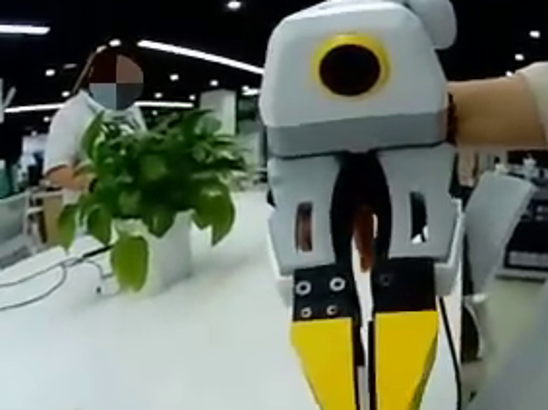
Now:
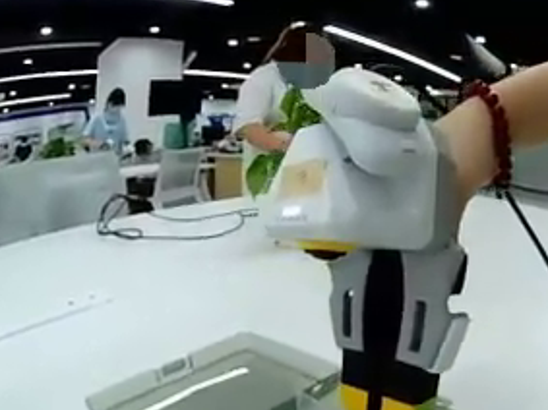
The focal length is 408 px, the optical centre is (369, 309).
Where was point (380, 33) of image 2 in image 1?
[193, 41]
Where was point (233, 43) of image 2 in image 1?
[50, 73]
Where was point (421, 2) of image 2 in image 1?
[233, 4]
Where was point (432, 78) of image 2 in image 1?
[248, 78]
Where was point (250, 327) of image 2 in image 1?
[79, 404]
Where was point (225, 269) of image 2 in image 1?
[53, 336]
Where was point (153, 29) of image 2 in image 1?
out of view
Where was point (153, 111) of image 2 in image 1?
out of view
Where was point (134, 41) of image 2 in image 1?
out of view
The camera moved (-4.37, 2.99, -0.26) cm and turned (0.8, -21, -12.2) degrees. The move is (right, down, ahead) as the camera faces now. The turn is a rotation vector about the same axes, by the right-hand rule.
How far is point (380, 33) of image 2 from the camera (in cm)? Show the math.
Match in image 1: (193, 41)
Lens distortion: too large to triangulate
Estimated depth ≈ 464.6 cm
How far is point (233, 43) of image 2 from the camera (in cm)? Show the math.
Match in image 1: (50, 73)
Lens distortion: too large to triangulate
Estimated depth ≈ 479.8 cm
